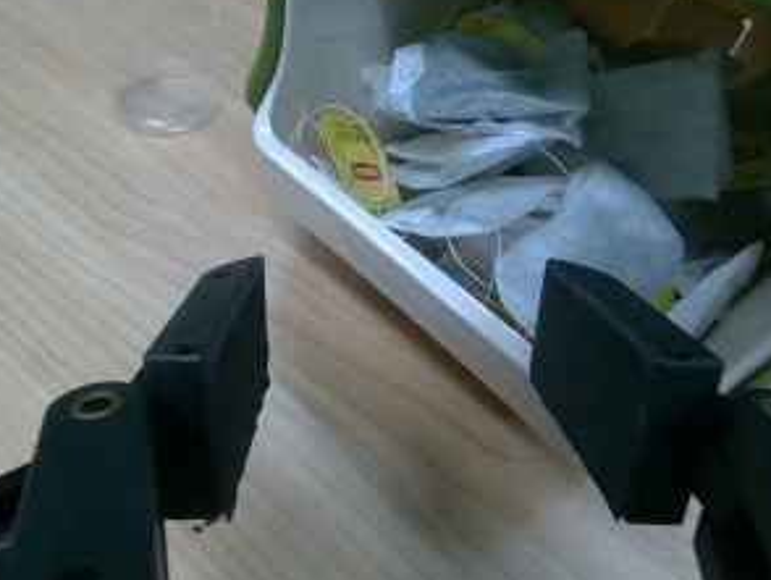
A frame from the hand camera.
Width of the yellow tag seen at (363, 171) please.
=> 1.4 centimetres
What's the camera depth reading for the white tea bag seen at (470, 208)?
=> 16.0 centimetres
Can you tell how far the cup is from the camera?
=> 20.3 centimetres
